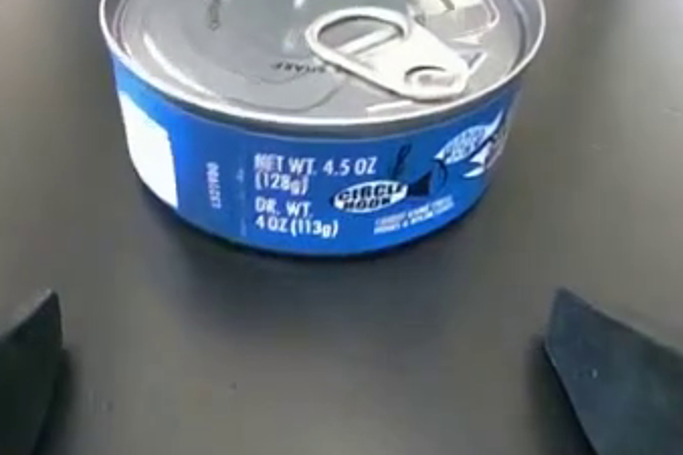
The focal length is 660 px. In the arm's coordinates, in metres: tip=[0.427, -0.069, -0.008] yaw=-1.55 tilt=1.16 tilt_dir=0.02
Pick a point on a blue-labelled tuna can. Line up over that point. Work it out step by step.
Blue-labelled tuna can: pixel (320, 87)
Where the gripper would land: (308, 337)
Error right in the image ≈ 0.002 m
Error up in the image ≈ 0.029 m
Image right, in the arm's axes = (cos(yaw), sin(yaw)) = (cos(-1.55), sin(-1.55)) = (0.021, -1.000)
Image up, in the arm's axes = (-sin(yaw), cos(yaw)) = (1.000, 0.021)
Move = error right * image right + error up * image up = 0.002 * (0.021, -1.000) + 0.029 * (1.000, 0.021) = (0.029, -0.001) m
New position = tip + move = (0.427, -0.069) + (0.029, -0.001) = (0.456, -0.070) m
Distance to move = sqrt(0.029^2 + (-0.001)^2) = 0.029 m
Already lined up (within 0.02 m)? 0.029 >= 0.02, so no
